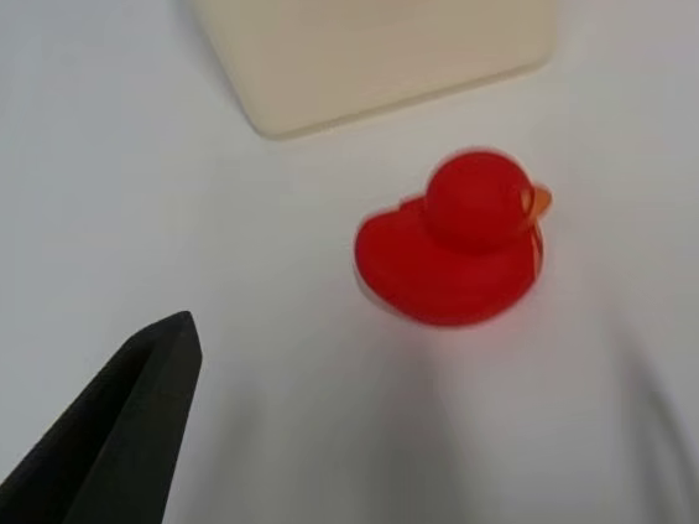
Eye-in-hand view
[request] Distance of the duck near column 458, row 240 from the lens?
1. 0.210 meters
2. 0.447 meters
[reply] 1
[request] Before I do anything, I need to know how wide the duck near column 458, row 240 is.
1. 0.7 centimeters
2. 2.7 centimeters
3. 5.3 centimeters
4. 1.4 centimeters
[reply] 3
